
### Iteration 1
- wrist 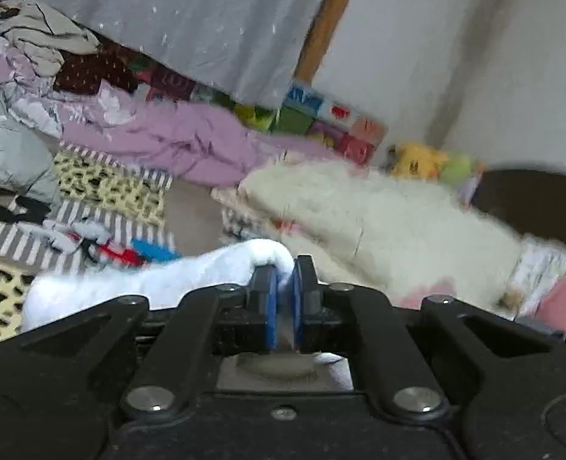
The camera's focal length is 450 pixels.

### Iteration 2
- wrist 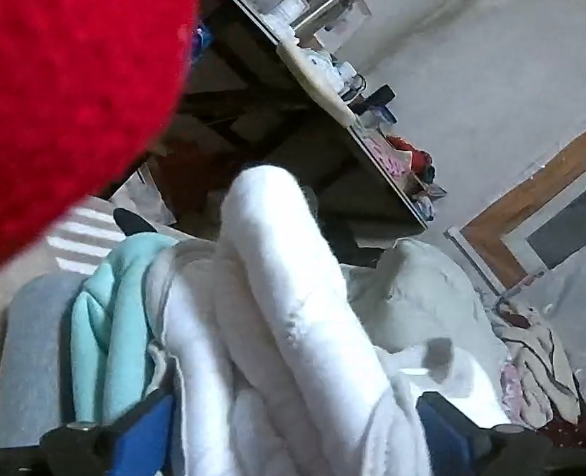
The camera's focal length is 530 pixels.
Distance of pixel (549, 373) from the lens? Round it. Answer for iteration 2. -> 4 feet
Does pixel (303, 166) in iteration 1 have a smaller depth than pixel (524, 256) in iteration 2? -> yes
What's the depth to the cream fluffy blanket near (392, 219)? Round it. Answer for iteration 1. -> 4 feet
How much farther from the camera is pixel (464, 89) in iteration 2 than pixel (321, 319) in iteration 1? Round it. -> 6 feet
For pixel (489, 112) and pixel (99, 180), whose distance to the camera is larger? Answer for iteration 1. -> pixel (489, 112)
